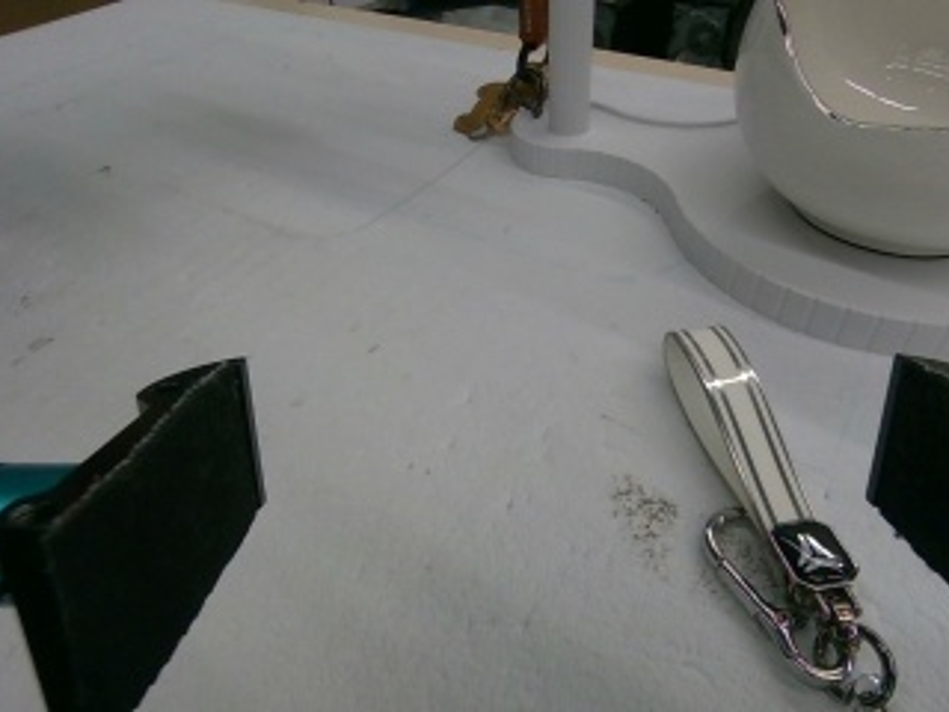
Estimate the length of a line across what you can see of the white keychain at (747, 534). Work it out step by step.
Actual size ≈ 2.6 cm
Opposite edges: (709, 554), (804, 505)
Size in pixels = √((804 − 709)² + (554 − 505)²) = 107 px
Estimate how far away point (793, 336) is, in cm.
22.2
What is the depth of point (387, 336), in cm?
23.1
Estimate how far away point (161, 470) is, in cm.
7.2
